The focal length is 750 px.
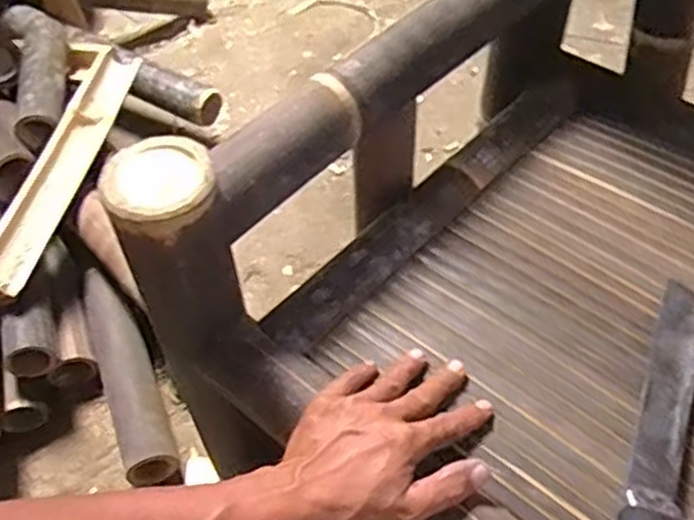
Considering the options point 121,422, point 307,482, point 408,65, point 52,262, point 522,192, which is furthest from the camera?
point 52,262

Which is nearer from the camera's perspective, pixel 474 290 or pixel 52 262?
pixel 474 290

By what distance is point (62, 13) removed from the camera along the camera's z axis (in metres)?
1.482

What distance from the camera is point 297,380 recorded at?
569 mm

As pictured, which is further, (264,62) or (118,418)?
(264,62)

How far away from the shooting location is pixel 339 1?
158.9 centimetres

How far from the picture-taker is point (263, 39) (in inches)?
60.22

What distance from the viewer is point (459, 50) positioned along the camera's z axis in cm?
68.1

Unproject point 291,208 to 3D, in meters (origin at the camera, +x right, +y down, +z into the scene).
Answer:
(-0.088, -0.079, 1.179)

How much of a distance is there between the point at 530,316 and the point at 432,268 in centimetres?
9.1

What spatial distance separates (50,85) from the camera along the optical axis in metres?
1.126

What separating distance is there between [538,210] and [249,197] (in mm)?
281

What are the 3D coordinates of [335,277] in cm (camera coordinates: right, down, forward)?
(-1.0, 1.6, 64.7)

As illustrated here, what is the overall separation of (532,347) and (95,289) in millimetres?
612

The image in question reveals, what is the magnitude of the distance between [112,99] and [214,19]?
1.644 ft

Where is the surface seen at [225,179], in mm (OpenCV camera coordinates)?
(-88, -58, 547)

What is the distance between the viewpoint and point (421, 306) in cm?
63.8

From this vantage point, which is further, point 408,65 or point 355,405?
point 408,65

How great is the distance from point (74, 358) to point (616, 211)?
0.655 metres

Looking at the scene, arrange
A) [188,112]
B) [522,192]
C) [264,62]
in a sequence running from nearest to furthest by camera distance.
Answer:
[522,192] → [188,112] → [264,62]

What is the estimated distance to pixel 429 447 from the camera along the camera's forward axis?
0.516 meters

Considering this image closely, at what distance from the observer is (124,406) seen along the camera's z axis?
88.0 centimetres

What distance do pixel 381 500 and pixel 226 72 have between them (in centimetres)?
113.3
